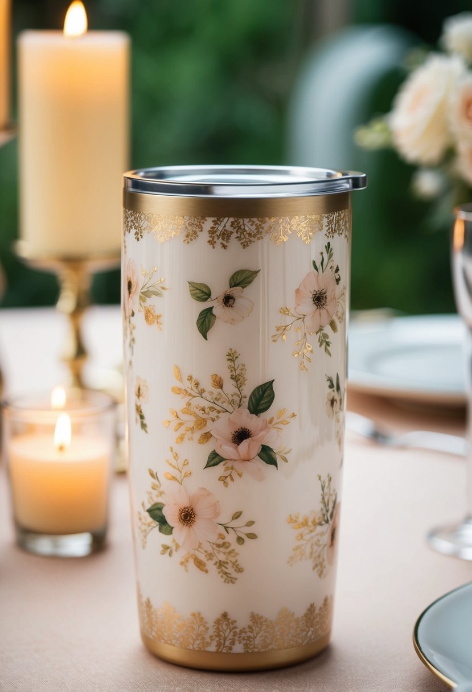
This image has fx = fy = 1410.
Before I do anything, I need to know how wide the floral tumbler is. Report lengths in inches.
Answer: 3.3
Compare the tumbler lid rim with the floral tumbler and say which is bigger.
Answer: floral tumbler
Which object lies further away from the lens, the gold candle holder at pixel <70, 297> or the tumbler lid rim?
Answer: gold candle holder
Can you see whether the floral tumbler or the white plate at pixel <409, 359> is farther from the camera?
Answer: white plate
